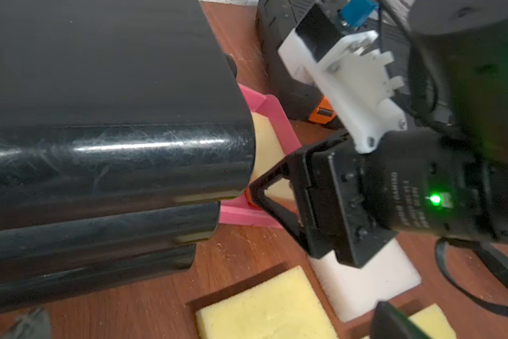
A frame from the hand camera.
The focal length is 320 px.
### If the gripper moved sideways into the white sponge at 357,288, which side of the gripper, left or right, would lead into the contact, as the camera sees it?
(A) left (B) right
(B)

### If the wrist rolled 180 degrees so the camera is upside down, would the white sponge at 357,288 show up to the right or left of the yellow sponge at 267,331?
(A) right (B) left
(B)

